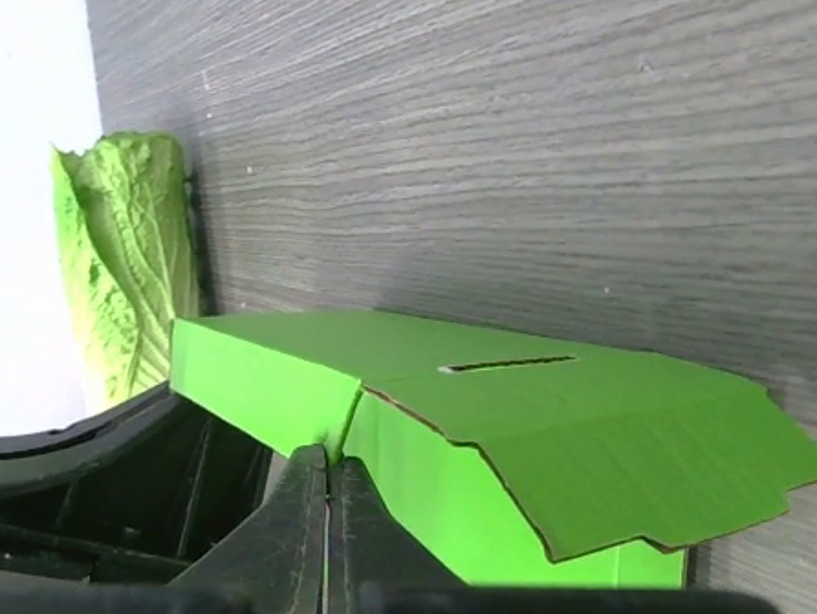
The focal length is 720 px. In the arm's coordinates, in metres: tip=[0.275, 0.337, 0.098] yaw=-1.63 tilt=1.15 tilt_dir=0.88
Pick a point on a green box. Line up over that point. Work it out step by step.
Green box: at (544, 462)
Spot straight below the gripper: (602, 410)
Error right in the picture ≈ 0.049 m, ignoring height (the point only appears left of the landing spot because of the viewpoint)
Error up in the picture ≈ 0.018 m, ignoring height (the point only appears below the landing spot because of the viewpoint)
Picture right, in the arm's axes = (cos(yaw), sin(yaw)) = (cos(-1.63), sin(-1.63)) = (-0.059, -0.998)
Picture up, in the arm's axes = (-sin(yaw), cos(yaw)) = (0.998, -0.059)
Move = error right × picture right + error up × picture up = 0.049 × (-0.059, -0.998) + 0.018 × (0.998, -0.059) = (0.015, -0.050) m
New position = tip + move = (0.275, 0.337) + (0.015, -0.050) = (0.290, 0.287) m
Length of the move = √(0.015² + (-0.050)²) = 0.052 m
Lined up before the move (within 0.02 m)? 0.052 ≥ 0.02, so no
